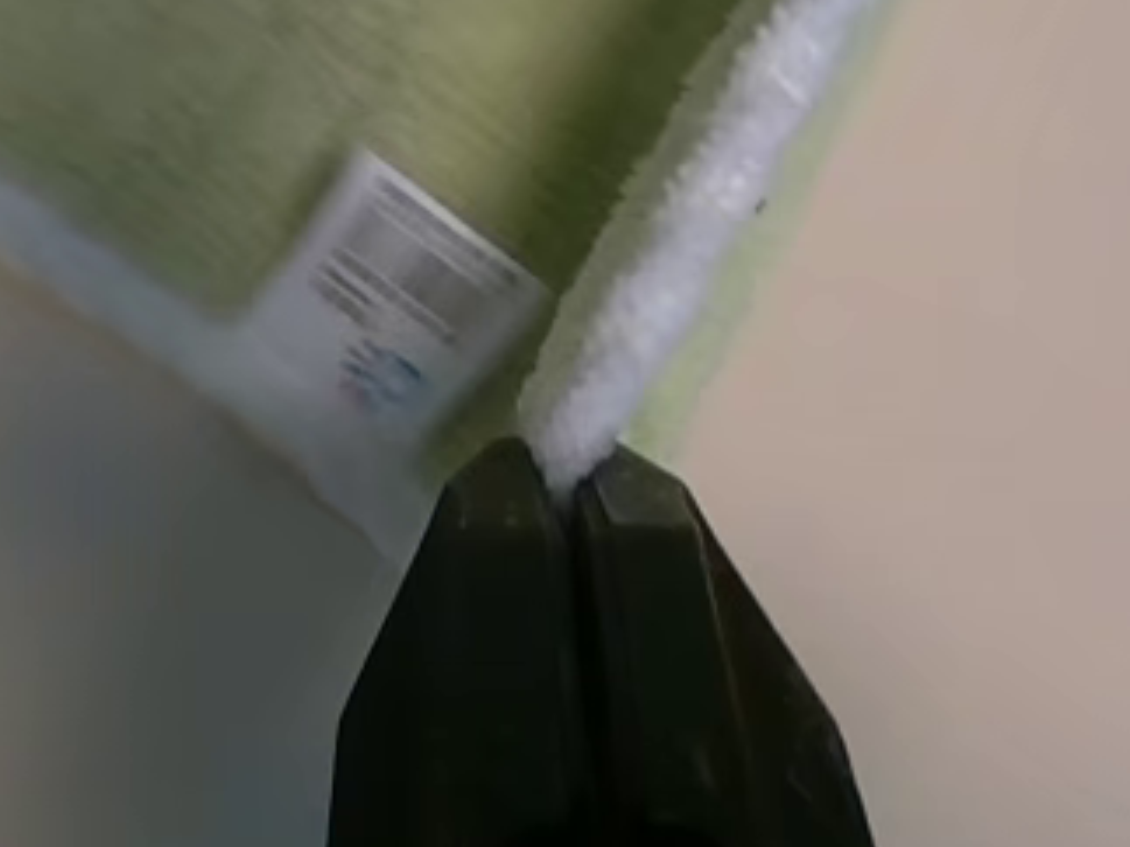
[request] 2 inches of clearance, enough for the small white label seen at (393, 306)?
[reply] yes
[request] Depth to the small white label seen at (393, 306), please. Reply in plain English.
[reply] The small white label seen at (393, 306) has a depth from the camera of 16 centimeters.
